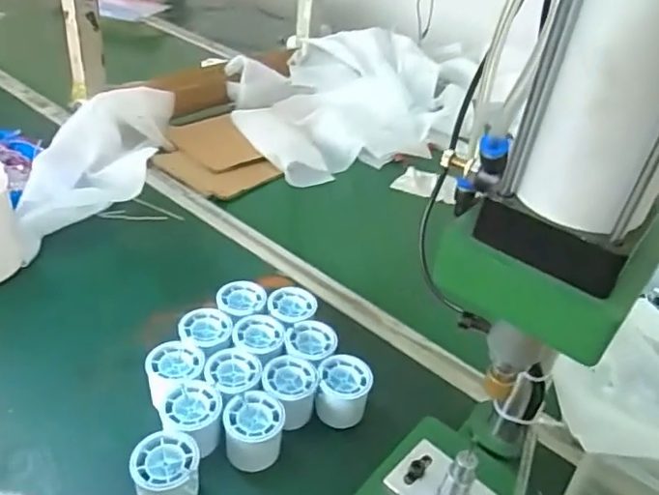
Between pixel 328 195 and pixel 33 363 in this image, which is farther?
pixel 328 195

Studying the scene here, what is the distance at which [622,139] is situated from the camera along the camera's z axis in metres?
0.24

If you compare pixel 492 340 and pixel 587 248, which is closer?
pixel 587 248

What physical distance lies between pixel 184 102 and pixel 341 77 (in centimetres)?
33.3

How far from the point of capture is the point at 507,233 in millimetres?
288

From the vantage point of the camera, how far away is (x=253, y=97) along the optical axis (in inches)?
45.95

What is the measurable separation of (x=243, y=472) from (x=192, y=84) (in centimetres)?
81.7

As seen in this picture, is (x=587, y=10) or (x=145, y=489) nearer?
(x=587, y=10)

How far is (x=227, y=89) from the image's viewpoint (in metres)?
1.16

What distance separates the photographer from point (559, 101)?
0.835 feet

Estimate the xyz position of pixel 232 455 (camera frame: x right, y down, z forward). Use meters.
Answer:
(-0.089, 0.190, 0.514)

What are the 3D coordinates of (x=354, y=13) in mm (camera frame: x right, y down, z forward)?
(75, -713, 1716)

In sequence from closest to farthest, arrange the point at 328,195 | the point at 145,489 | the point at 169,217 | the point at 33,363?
the point at 145,489, the point at 33,363, the point at 169,217, the point at 328,195

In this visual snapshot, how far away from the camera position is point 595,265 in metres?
0.26

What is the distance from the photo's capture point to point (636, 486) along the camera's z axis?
50.8 centimetres

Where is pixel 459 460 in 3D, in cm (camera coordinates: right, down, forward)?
(10.1, 16.6, 43.9)

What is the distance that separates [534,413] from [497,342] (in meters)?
0.19

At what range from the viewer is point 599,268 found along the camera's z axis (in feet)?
0.86

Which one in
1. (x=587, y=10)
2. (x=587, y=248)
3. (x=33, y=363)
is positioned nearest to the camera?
(x=587, y=10)

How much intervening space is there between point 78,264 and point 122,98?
336 mm

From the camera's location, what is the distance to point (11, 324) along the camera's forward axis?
0.65 meters

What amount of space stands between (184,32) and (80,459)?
141.7 cm

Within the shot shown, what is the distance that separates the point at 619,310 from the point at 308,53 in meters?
1.12
